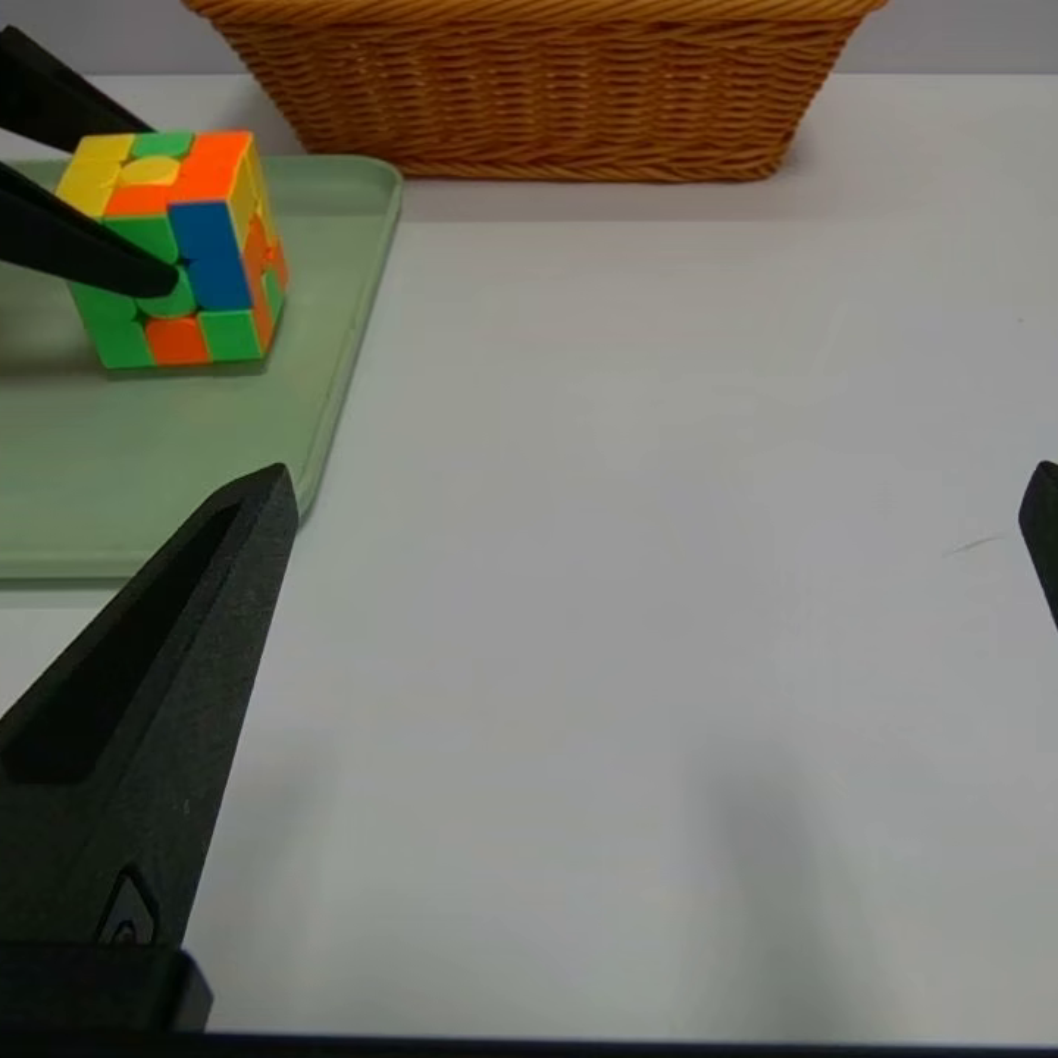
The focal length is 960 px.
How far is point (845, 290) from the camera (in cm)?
37.5
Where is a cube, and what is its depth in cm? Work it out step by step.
Position in the image: (171, 185)
Edge pixels: (163, 131), (184, 365)
Size in the image = sqrt((184 - 163)**2 + (365 - 131)**2) = 235 px
Actual size ~ 7.6 cm
Depth = focal length * actual size / size in the image = 960 * 7.6 / 235 = 31.0 cm
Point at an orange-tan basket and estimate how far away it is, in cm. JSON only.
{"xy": [497, 90], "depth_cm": 41.0}
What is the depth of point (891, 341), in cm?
34.8
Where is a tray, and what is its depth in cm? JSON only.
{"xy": [0, 465], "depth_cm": 29.3}
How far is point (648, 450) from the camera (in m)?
0.301
